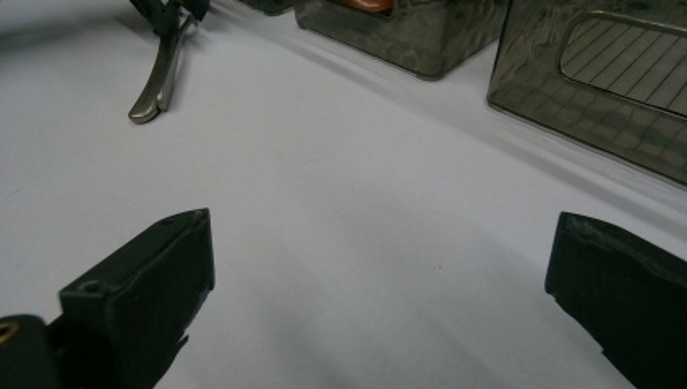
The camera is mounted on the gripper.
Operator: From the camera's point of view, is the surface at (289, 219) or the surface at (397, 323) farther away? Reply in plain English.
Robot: The surface at (289, 219) is the farther one.
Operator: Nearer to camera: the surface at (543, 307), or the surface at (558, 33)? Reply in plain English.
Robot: The nearer one is the surface at (543, 307).
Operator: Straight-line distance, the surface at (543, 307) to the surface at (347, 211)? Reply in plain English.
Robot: 0.087m
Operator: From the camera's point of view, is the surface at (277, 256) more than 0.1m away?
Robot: Yes.
